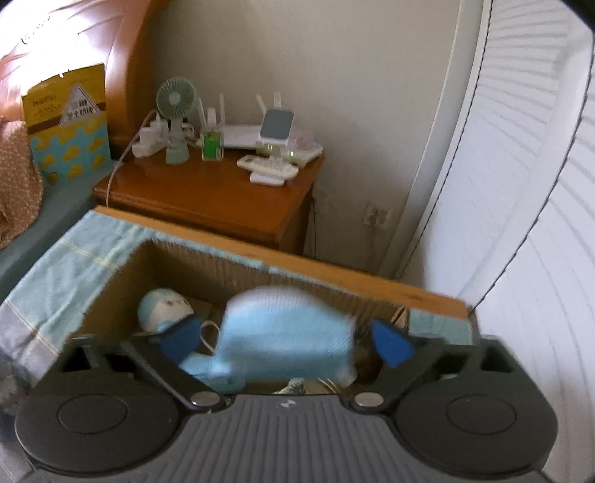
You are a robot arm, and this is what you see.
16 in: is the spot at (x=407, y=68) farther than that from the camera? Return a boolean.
True
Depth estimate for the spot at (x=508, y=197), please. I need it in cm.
About 30.7 cm from the camera.
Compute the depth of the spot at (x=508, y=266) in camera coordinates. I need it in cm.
The depth is 24.8 cm.
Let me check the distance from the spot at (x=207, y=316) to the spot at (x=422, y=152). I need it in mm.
Somewhere around 708 mm.
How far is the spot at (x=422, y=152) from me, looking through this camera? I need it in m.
The depth is 0.669 m.
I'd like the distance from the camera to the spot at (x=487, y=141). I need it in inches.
About 15.6 in.
